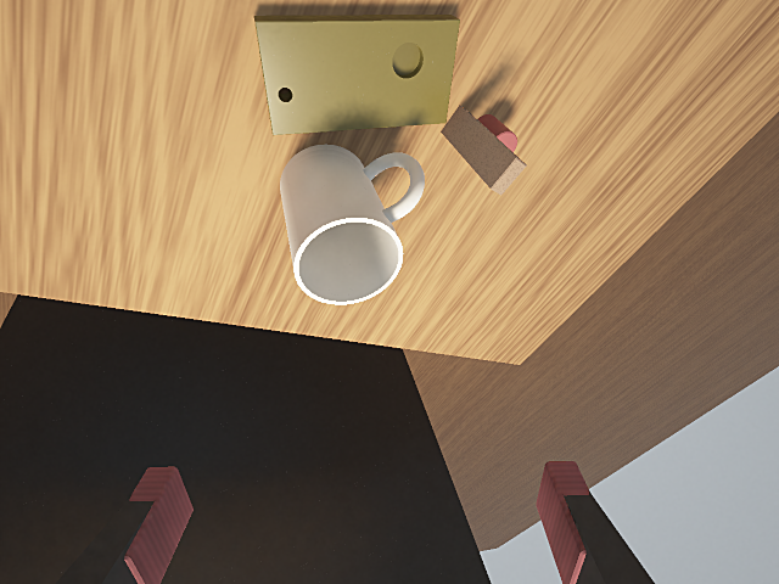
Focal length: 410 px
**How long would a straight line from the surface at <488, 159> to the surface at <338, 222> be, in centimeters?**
11.3

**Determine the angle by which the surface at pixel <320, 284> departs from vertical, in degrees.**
0

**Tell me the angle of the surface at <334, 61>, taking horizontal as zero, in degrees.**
0

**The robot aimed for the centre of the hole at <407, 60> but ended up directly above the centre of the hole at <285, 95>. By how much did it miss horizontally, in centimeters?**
8.4

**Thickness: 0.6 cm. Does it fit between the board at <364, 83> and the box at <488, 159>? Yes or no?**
Yes

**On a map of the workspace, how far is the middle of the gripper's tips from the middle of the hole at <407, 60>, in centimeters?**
9.7

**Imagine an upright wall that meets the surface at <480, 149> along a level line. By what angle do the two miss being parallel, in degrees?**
0

